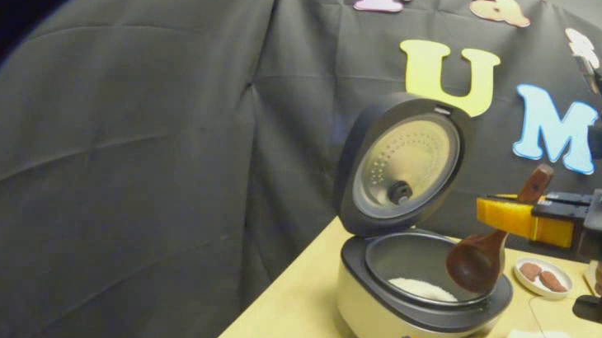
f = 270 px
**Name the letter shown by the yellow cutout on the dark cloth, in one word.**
U

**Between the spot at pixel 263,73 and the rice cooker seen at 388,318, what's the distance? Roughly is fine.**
Roughly 984 millimetres.

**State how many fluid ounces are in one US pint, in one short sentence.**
One US pint is 16 US fluid ounces.

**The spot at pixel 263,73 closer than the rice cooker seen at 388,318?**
No

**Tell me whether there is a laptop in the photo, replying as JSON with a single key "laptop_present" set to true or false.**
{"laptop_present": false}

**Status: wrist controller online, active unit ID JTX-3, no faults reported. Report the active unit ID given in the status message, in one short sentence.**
The active unit ID is JTX-3.

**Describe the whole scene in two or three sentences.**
An open rice cooker with white contents sits on a pale table, and an orange-tipped gripper holds a brown ladle or spoon beside it. A small dish with reddish-brown items sits to the right. Behind the table hangs a dark cloth decorated with colourful letters.

